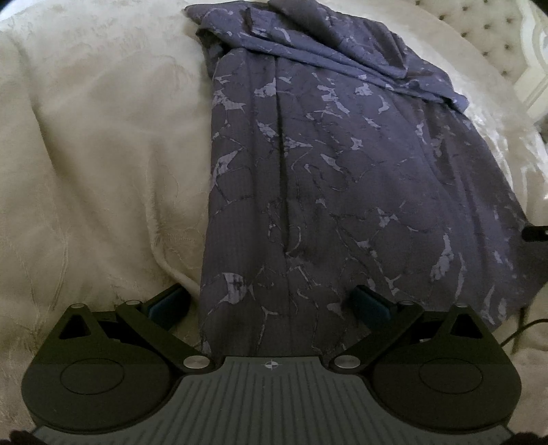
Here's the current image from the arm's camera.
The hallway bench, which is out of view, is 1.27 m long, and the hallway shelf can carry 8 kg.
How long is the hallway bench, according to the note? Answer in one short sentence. The hallway bench is 1.27 m long.
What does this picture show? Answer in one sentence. A black gripper is positioned over a dark cloth item with pale speckled marks, which lies on crumpled cream fabric.
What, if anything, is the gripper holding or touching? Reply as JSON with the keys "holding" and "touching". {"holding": null, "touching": "dark patterned cloth"}
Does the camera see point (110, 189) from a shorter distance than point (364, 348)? No.
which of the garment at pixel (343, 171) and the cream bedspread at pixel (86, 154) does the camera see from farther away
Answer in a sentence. In terms of distance to the camera, between the garment at pixel (343, 171) and the cream bedspread at pixel (86, 154) the larger belongs to the garment.
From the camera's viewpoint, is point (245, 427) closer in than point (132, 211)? Yes.
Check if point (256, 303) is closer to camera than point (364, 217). Yes.
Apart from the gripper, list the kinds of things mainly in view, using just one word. Fabric
